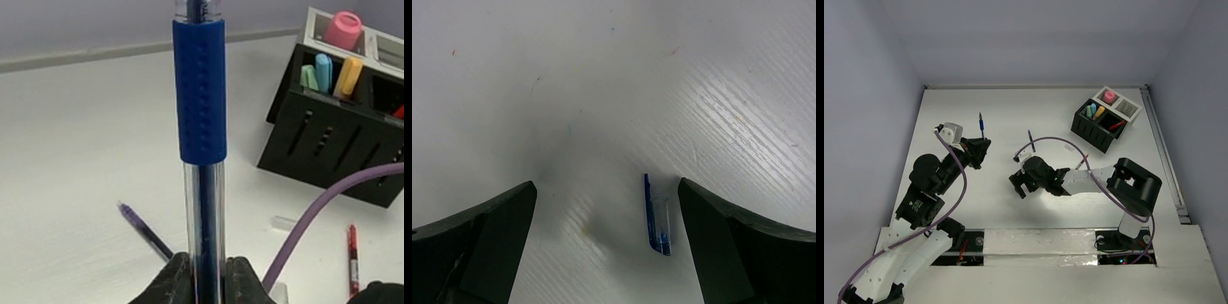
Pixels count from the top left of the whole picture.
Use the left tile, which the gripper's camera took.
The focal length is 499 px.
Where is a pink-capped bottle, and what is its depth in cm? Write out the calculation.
Location: (342, 28)
Opposite edges: (339, 46), (350, 12)
Apparent size = √((350 − 339)² + (46 − 12)²) = 36 px
Physical size ≈ 4.7 cm
Depth = focal length × physical size / apparent size = 499 × 4.7 / 36 = 65.1 cm
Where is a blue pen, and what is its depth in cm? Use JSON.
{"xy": [198, 89], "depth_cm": 9.9}
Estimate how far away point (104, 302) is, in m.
0.477
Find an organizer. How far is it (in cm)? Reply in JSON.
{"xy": [329, 140], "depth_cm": 59.5}
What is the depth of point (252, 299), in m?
0.105
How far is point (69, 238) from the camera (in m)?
0.510
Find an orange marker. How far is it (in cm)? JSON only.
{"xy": [350, 74], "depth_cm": 60.4}
